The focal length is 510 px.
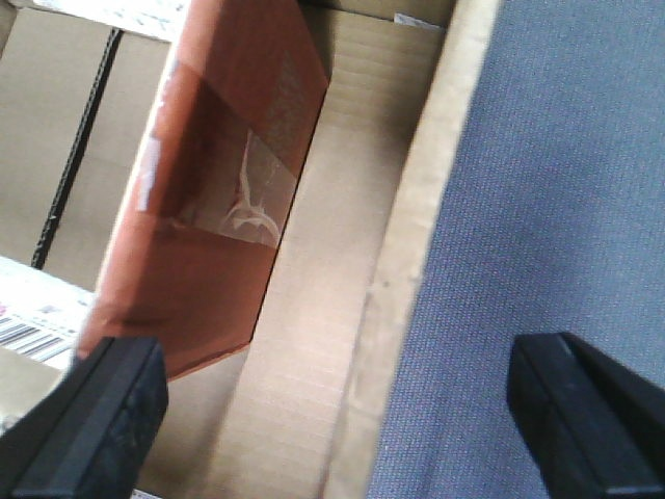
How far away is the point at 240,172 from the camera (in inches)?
6.43

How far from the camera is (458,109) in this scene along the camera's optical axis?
79 mm

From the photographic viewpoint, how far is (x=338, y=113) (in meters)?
0.269

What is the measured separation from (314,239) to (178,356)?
12.0 cm

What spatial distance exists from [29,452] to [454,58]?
0.274 feet

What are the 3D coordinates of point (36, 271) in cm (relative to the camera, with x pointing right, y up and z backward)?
(-11.6, -1.6, -20.3)

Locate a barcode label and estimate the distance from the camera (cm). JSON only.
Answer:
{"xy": [26, 335], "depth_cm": 17.8}

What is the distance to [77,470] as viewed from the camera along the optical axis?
6.9 centimetres

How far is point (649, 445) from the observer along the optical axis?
0.241 ft

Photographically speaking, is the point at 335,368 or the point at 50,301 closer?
the point at 50,301

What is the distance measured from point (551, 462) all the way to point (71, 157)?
10.69 inches

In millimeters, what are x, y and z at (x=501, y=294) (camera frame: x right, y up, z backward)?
(86, -32, -265)

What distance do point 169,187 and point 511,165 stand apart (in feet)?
0.664

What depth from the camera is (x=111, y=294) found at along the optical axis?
0.114 metres

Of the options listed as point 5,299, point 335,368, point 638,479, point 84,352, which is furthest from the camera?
point 335,368

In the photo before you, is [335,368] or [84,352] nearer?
[84,352]

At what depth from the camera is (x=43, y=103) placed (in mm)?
278

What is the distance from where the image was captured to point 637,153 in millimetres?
264
